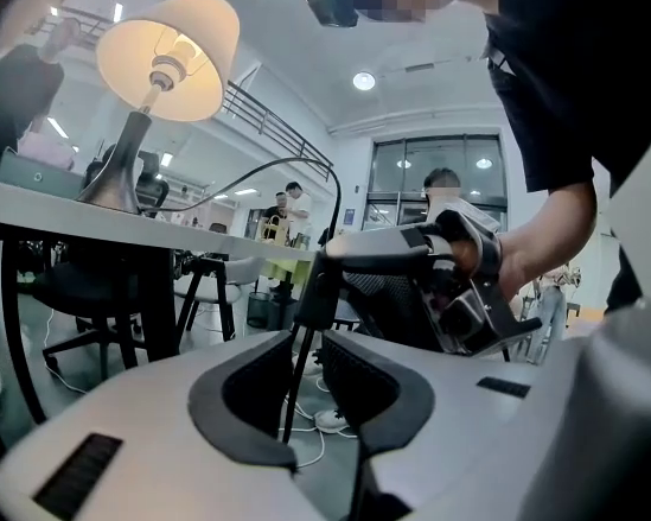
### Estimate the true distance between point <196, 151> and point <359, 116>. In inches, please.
approx 178 inches

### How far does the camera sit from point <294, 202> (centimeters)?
About 244 centimeters from the camera.

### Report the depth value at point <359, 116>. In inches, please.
I'd say 172 inches.

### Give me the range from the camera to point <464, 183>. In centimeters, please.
Its depth is about 354 centimeters.

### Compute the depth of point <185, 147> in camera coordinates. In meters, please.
2.63 meters, roughly.

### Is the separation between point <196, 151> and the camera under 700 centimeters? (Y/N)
Y

